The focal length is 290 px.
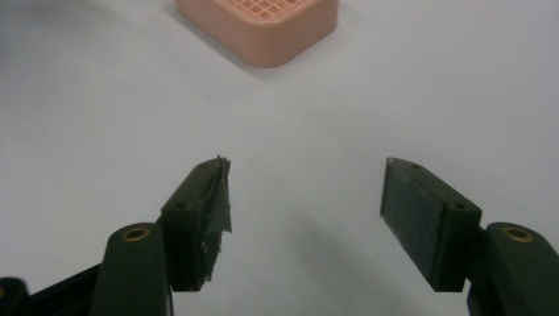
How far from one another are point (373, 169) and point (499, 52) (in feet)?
0.488

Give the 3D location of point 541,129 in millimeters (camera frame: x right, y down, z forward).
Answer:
(166, -18, 180)

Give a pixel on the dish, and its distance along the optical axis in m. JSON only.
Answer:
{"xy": [260, 23], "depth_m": 0.179}

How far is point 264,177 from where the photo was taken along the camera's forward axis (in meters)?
0.164

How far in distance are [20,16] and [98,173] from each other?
180mm

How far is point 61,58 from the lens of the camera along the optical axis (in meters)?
0.211

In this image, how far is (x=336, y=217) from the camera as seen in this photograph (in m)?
0.152

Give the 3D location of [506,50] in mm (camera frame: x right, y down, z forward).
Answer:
(172, -81, 215)

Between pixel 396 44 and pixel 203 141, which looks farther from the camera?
pixel 396 44

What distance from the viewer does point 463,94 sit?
0.194 metres

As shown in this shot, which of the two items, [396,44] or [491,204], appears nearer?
[491,204]

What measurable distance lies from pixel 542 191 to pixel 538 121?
5.2 cm

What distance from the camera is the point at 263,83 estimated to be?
0.198 meters

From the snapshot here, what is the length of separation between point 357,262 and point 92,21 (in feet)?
0.875

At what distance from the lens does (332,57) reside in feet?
0.692

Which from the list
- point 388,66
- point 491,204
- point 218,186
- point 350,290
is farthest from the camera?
point 388,66

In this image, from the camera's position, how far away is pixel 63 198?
158mm

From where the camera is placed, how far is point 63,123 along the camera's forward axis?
18.3 cm
